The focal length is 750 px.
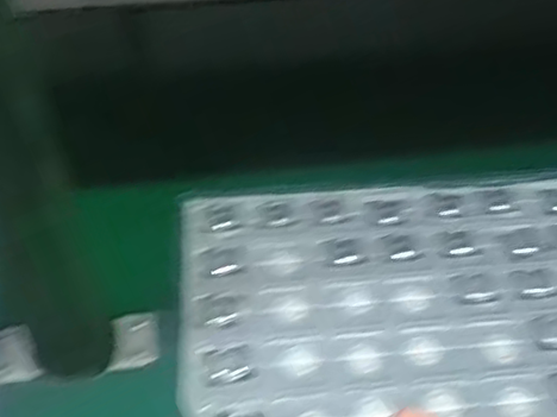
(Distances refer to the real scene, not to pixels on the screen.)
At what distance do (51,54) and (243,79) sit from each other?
0.341 meters

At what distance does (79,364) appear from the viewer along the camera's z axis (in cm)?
46.4

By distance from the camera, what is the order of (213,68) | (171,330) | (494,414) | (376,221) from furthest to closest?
(213,68) > (376,221) > (171,330) > (494,414)

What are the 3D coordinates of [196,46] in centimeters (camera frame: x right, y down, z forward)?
(-14.2, -28.2, 134.0)

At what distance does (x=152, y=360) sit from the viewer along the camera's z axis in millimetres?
470

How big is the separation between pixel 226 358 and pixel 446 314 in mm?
150

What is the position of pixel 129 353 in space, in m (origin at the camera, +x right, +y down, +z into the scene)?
(-0.096, 0.094, 0.478)

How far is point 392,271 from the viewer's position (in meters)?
0.520

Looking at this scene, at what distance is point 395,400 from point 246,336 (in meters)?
0.104

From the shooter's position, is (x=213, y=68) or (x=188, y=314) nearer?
(x=188, y=314)

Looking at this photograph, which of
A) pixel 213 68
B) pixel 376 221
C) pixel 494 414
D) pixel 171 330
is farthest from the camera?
pixel 213 68

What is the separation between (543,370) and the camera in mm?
460

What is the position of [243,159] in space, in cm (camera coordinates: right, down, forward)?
(-6.7, -9.2, 144.5)

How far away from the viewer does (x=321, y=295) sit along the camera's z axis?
0.506m

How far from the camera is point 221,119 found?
1.415 metres

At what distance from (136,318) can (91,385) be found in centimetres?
5.8

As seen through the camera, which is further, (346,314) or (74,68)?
(74,68)

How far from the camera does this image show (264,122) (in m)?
1.392

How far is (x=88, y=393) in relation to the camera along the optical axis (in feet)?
1.484

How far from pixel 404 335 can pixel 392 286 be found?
40 millimetres

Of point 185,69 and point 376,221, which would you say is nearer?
point 376,221

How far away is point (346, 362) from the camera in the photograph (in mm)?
465

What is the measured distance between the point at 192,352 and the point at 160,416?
0.162 ft
